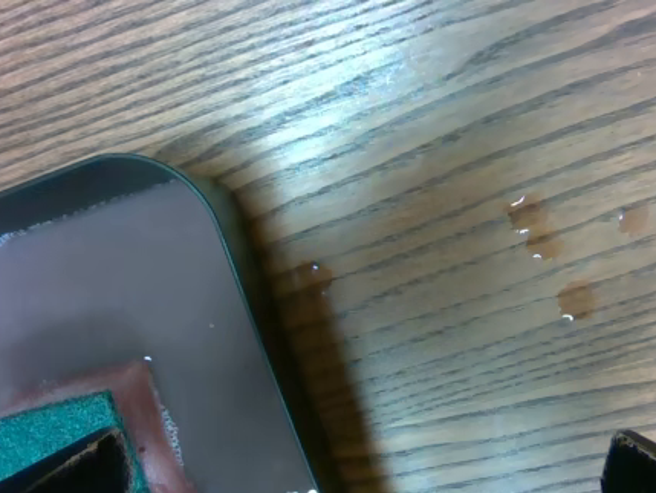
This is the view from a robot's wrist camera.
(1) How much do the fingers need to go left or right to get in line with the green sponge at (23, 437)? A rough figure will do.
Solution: My estimate is 12 centimeters to the left.
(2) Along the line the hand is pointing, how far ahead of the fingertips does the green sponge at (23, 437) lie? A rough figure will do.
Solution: Around 6 centimeters to go.
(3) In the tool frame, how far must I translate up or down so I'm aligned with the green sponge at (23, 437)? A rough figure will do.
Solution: The gripper should go 5 centimeters down.
